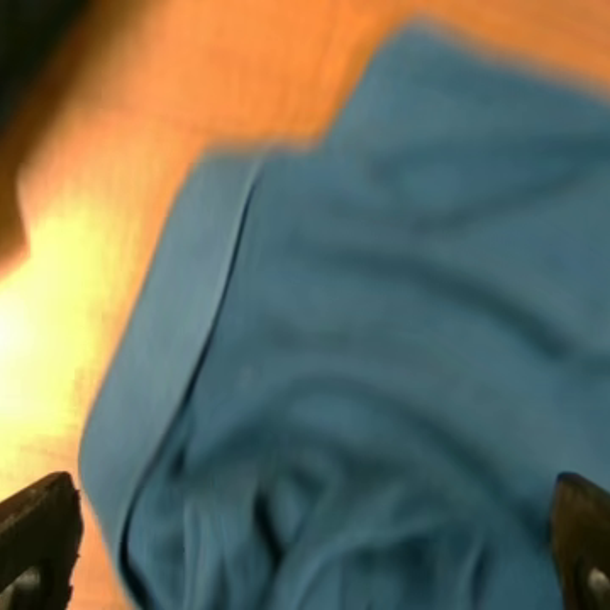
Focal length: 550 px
Question: So if I just push forward from here, do I pass within 5 cm of the blue garment at pixel (490, 297)? Return a boolean.
Answer: False

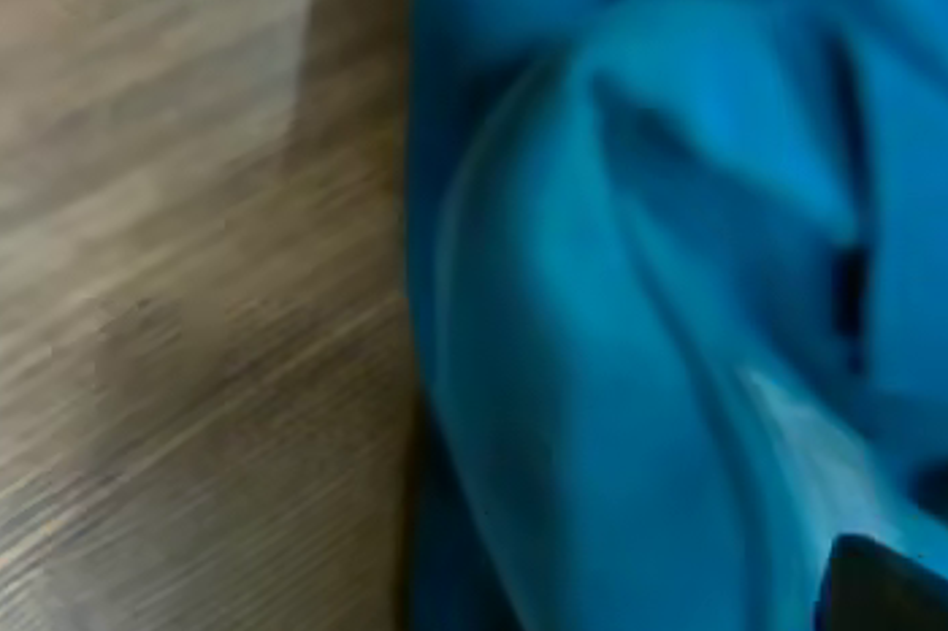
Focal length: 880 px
Question: So if I just push forward from here, do I pass within 4.4 cm of the blue garment at pixel (835, 196)? Return a boolean.
Answer: False

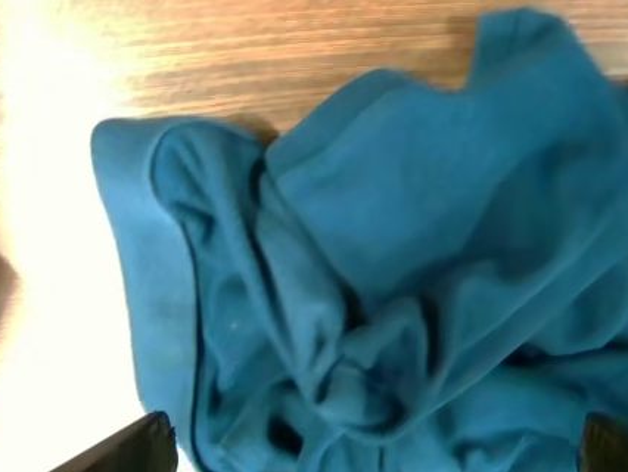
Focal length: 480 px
Question: So if I just push forward from here, do I pass within 3 cm of the blue garment at pixel (522, 251)? Return a boolean.
Answer: False

